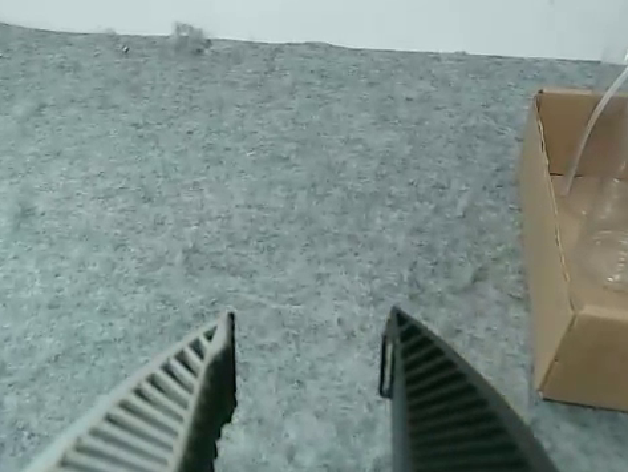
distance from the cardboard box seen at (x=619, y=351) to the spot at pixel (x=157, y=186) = 275 mm.
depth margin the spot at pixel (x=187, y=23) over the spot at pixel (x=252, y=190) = 199 mm.
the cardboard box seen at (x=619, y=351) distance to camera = 242 mm.
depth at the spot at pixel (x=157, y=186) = 384 mm.
